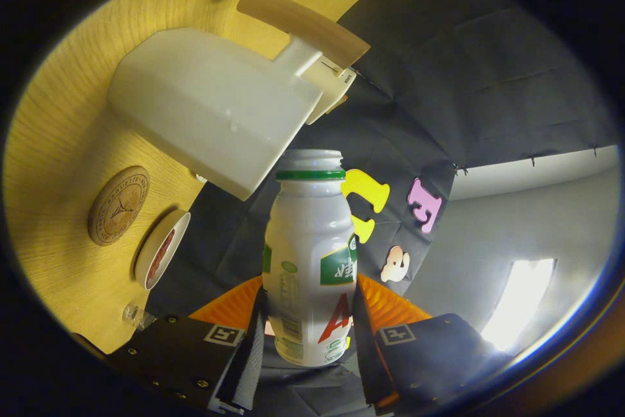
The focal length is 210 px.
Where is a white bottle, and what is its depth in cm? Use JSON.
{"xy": [308, 261], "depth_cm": 9.8}
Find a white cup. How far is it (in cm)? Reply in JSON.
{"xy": [206, 106], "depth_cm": 7.7}
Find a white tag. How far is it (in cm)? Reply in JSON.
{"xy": [334, 84], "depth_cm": 47.8}
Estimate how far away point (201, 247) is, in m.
0.71
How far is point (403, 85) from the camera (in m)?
1.14
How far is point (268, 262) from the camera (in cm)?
10.9
